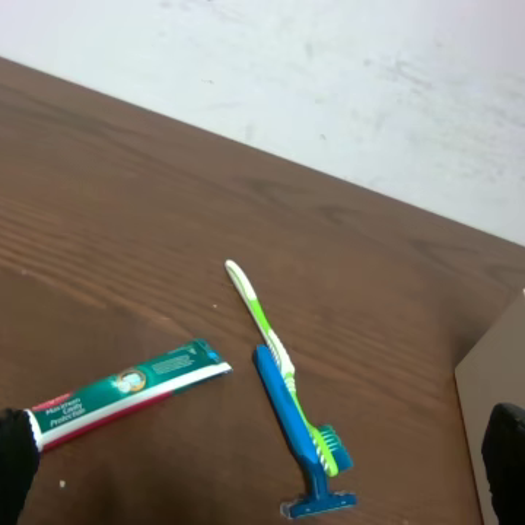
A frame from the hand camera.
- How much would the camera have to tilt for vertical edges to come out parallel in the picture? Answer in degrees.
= 35
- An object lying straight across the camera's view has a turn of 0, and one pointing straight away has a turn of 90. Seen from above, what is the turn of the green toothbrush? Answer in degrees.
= 44
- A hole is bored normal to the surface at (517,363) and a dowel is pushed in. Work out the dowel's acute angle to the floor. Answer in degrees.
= 0
